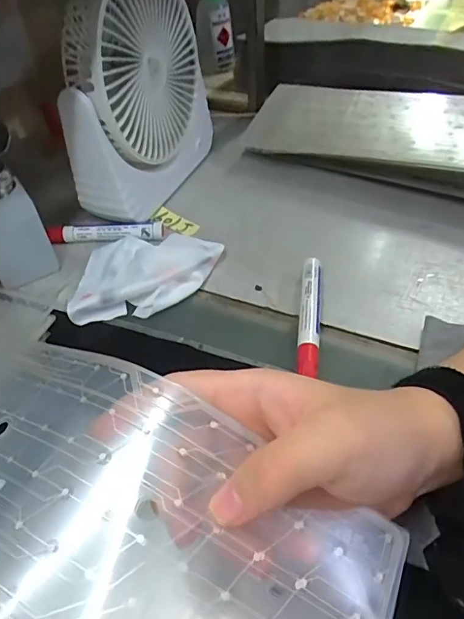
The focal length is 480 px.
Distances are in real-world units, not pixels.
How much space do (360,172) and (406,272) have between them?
14.7cm

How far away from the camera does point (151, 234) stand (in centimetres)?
46.8

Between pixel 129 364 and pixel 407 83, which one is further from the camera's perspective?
pixel 407 83

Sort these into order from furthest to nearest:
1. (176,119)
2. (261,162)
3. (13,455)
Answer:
1. (261,162)
2. (176,119)
3. (13,455)

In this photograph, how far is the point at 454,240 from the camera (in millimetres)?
447

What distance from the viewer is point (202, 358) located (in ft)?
1.199

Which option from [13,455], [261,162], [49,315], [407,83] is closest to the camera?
[13,455]

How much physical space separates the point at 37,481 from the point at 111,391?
0.158ft

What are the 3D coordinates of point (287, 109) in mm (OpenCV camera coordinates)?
(61, -220, 540)

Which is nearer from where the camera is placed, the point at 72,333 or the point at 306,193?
the point at 72,333

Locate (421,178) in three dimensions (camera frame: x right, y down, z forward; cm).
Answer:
(18.5, -12.6, 47.7)

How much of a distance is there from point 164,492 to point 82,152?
1.118 feet

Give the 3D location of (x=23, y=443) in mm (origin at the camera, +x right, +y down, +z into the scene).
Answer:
(-95, 61, 215)

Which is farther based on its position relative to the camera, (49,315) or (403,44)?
(403,44)

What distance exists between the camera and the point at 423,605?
0.236 meters

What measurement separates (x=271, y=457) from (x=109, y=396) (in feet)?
0.271

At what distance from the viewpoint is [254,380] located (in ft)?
0.701

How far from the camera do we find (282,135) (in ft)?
1.745

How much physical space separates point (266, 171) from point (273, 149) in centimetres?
2.8

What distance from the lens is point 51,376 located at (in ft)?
0.807

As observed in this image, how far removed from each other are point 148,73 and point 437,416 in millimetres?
394

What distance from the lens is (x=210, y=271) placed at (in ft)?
1.425

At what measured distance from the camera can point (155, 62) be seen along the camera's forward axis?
45.1 centimetres
